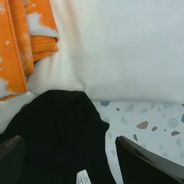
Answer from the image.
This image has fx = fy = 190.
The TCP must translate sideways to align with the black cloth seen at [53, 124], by 2 cm left.
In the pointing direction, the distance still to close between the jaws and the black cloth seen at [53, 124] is 6 cm.
